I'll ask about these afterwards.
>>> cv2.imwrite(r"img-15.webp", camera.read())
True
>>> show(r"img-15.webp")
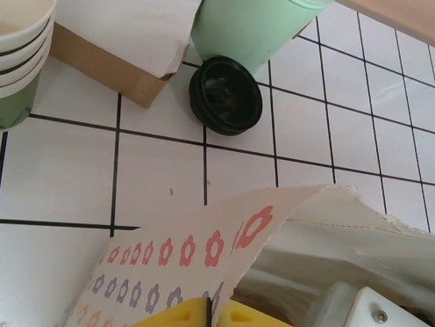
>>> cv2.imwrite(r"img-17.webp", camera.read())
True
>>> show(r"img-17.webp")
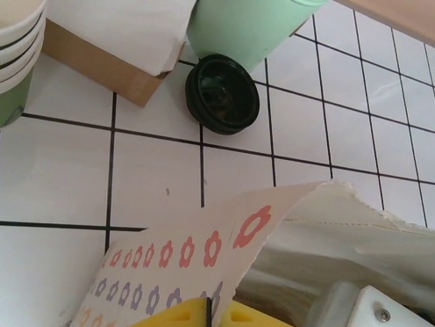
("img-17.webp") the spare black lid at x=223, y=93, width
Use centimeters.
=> 8.8cm
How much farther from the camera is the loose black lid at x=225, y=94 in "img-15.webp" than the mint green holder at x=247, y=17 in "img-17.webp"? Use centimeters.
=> 6.4cm
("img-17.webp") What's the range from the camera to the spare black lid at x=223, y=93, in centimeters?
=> 40.6cm
